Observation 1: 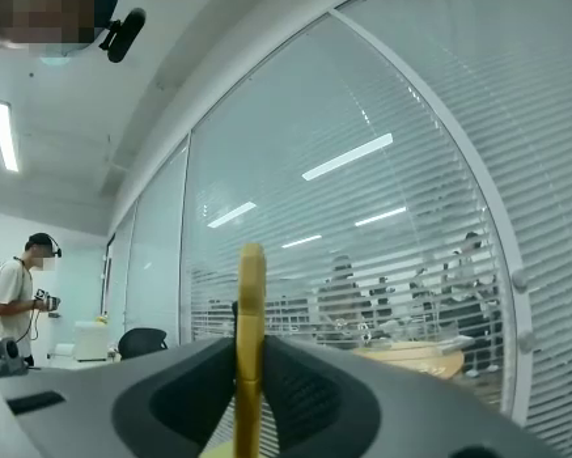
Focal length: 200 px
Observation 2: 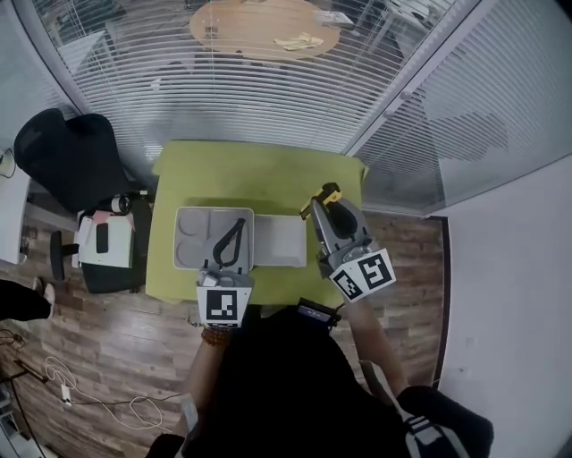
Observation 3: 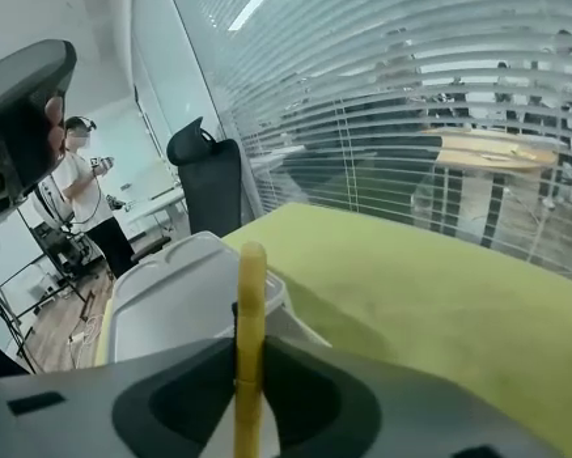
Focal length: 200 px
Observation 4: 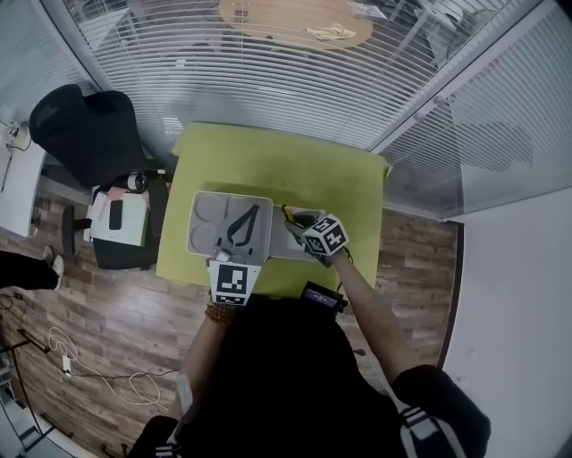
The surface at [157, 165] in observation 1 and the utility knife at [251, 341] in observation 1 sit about 1802 mm from each other.
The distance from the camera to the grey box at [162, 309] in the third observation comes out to 181 mm.
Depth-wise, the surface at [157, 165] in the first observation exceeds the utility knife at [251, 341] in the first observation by 1327 mm.
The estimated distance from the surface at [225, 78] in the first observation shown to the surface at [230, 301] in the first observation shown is 1280 mm.
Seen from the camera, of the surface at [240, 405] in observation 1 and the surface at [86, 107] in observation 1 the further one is the surface at [86, 107] in observation 1.
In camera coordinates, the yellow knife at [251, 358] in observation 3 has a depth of 93 mm.
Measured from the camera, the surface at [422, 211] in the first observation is 376 mm away.
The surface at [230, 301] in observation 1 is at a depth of 618 mm.
